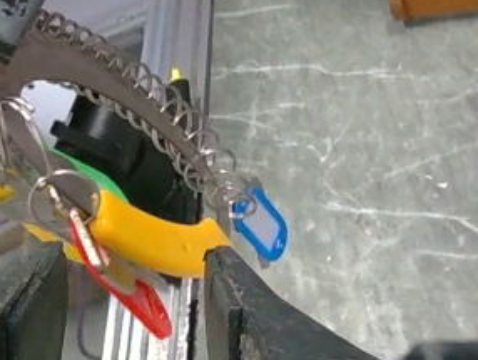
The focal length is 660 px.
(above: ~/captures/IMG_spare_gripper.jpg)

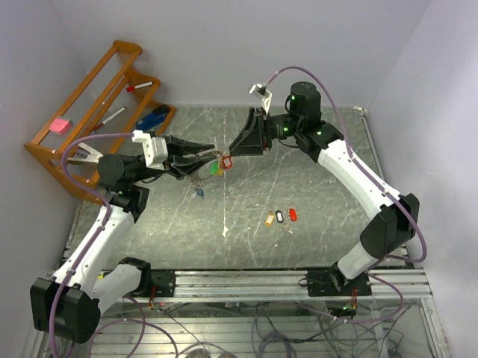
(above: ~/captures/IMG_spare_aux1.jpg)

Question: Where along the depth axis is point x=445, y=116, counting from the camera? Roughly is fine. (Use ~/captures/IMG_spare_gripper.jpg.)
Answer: Looks like 22 in.

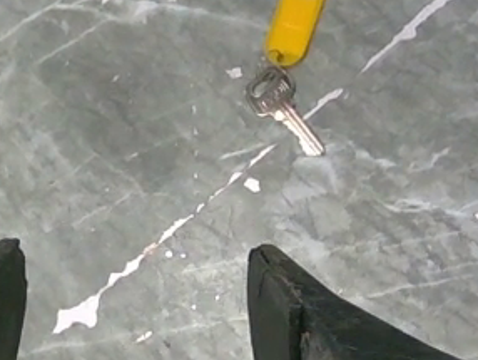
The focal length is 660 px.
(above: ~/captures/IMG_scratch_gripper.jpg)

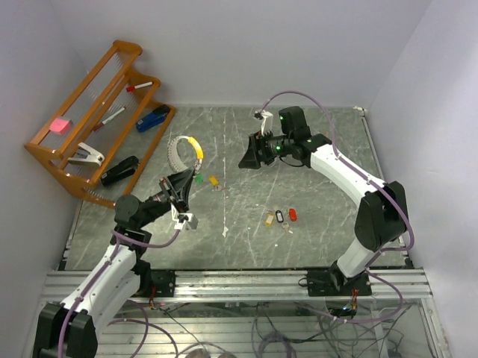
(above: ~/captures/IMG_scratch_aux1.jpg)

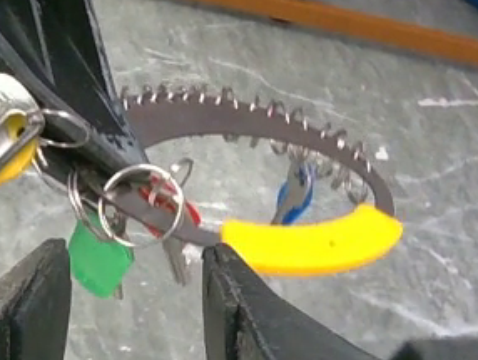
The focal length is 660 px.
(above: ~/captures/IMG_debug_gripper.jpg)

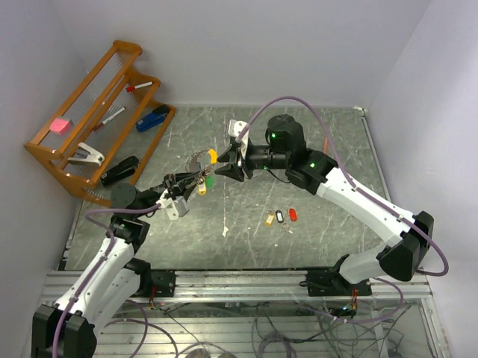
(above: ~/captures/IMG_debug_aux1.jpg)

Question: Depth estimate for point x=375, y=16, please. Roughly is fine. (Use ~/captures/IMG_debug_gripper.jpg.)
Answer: It's about 23 in away.

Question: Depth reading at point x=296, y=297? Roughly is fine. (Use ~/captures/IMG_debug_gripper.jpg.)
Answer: The camera is 19 in from point x=296, y=297.

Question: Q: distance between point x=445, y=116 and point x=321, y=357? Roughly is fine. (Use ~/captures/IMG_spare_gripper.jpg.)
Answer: Close to 19 in.

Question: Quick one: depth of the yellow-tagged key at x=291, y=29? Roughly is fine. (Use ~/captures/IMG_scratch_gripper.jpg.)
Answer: It's about 13 in away.

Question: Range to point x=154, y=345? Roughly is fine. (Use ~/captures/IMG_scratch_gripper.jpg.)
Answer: Depth: 14 in.

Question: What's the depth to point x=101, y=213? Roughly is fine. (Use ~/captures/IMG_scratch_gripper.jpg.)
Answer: Depth: 15 in.

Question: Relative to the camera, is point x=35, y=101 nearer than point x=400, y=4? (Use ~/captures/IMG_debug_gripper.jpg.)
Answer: yes

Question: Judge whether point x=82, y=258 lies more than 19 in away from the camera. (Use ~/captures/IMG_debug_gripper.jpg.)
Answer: no

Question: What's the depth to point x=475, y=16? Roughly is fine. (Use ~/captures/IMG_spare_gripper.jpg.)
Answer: That's 23 in.

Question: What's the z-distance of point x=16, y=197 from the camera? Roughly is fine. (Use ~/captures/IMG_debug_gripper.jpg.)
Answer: About 18 in.

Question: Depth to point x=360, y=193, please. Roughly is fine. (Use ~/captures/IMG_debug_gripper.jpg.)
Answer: I'd say 10 in.

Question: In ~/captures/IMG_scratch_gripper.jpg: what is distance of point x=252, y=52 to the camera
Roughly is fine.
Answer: Roughly 13 in from the viewpoint.

